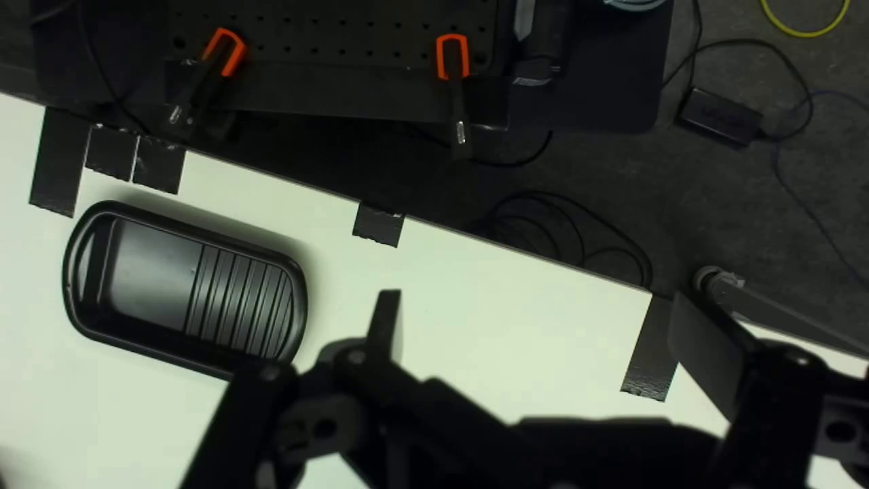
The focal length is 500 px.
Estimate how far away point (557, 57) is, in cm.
46.8
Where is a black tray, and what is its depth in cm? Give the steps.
Position in the image: (182, 294)
Endpoints: (64, 258), (303, 331)
Size in the image = √((303 − 64)² + (331 − 258)²) = 250 px
True size ≈ 25.5 cm
Depth = focal length × true size / size in the image = 500 × 25.5 / 250 = 51.0 cm
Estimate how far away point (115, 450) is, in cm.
59.0
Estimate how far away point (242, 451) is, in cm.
8.7
